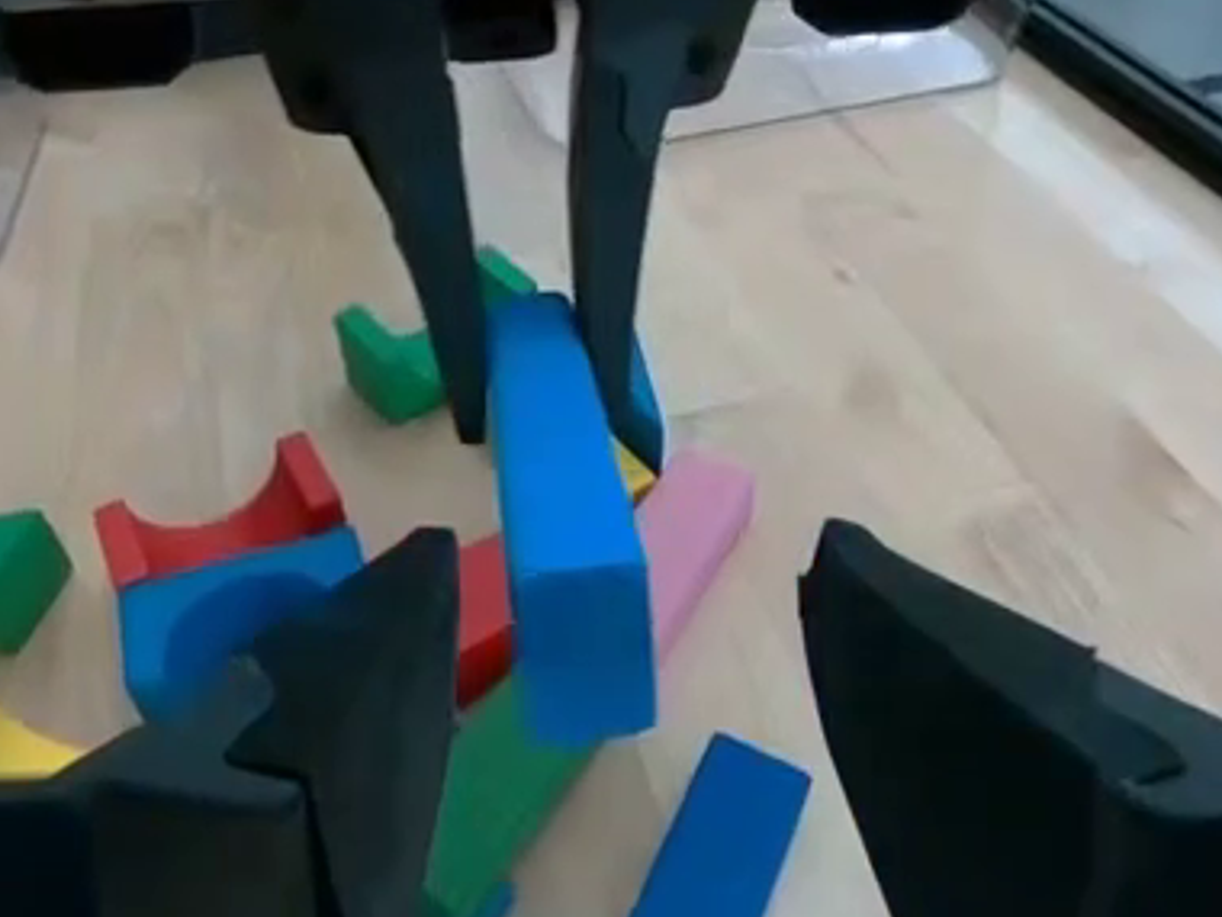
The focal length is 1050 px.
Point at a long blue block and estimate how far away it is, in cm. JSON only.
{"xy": [705, 896], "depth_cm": 21.6}
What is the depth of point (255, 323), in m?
0.38
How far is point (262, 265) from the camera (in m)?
0.40
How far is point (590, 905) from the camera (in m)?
0.23
